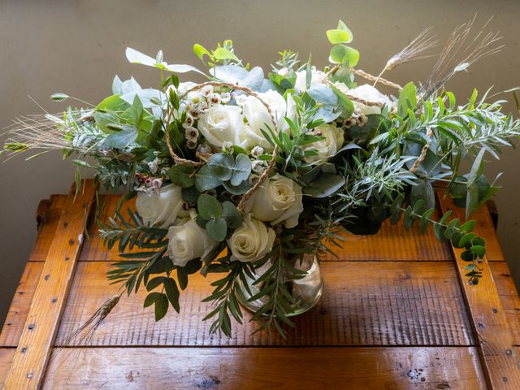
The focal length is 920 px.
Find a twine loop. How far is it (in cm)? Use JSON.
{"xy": [207, 156], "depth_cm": 116.3}
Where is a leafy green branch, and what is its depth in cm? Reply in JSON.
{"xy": [448, 233], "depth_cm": 116.9}
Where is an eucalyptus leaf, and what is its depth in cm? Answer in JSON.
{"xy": [324, 185], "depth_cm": 117.8}
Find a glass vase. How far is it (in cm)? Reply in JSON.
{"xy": [295, 287], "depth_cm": 142.6}
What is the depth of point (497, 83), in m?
1.715
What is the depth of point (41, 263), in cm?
156.6
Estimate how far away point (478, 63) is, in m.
1.694
